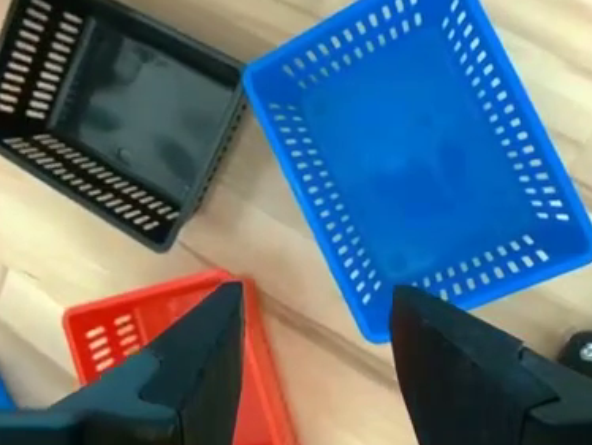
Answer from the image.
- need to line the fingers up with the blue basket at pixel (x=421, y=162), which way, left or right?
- right
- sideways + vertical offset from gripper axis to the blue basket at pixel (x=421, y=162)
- 73 mm to the right, then 21 mm down
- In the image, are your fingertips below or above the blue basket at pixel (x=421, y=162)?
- below
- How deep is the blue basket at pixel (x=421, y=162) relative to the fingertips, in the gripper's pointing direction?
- 194 mm
